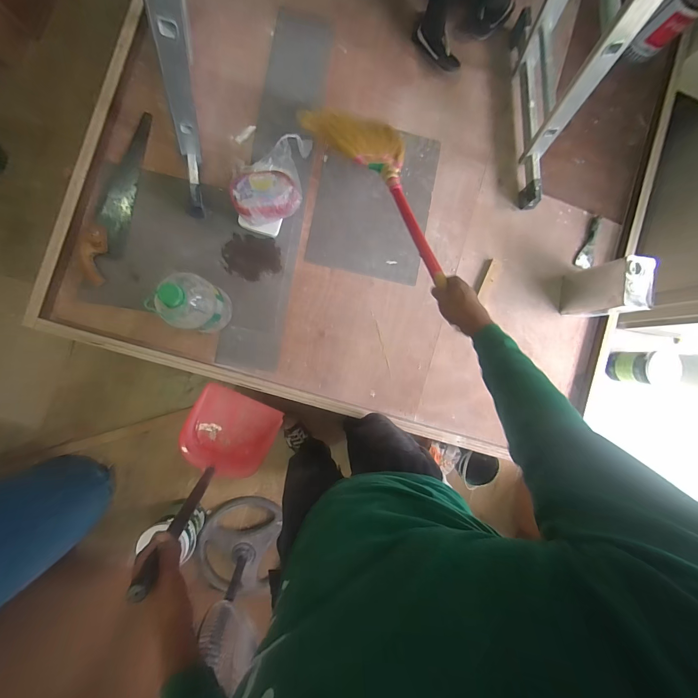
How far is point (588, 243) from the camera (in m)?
1.150
